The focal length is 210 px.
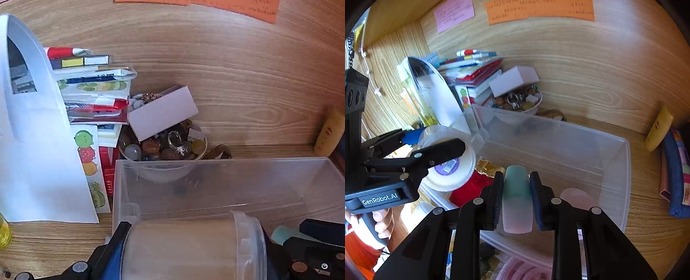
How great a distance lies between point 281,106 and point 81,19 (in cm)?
32.4

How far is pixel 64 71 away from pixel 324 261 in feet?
0.856

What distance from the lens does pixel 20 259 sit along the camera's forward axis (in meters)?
0.160

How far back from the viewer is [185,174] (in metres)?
0.206

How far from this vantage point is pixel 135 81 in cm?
27.0

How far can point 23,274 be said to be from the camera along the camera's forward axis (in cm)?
6.0

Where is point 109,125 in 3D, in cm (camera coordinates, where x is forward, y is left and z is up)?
(18.9, 5.8, 1.5)

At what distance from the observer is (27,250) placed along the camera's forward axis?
17.1cm

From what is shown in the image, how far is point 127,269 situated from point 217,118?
0.884 feet

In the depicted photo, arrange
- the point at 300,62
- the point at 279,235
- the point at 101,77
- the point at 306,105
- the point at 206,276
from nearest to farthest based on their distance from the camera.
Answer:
the point at 206,276 → the point at 279,235 → the point at 101,77 → the point at 300,62 → the point at 306,105

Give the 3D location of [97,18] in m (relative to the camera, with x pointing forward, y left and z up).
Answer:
(0.213, 0.091, 0.149)

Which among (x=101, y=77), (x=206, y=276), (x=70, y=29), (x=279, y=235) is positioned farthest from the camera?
(x=70, y=29)

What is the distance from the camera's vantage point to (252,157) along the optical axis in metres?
0.330

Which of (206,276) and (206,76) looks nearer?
(206,276)

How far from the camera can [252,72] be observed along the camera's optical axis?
0.283 m

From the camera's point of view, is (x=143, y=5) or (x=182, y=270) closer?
(x=182, y=270)

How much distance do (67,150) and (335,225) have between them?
0.222 metres

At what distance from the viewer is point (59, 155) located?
0.521ft

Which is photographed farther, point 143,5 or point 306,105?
point 306,105

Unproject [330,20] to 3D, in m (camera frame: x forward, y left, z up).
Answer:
(0.230, -0.244, 0.208)

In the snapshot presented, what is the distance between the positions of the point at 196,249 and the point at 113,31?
24.6cm

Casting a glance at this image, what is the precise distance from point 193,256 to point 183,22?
249mm

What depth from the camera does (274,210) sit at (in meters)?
0.240
